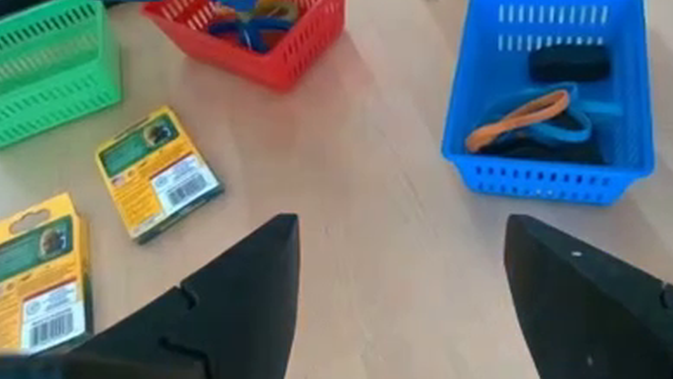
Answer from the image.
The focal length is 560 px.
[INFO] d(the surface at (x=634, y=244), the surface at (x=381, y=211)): 15.5 cm
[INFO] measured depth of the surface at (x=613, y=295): 7.2 cm
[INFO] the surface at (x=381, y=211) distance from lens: 37.9 cm
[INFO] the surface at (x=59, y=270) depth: 40.1 cm
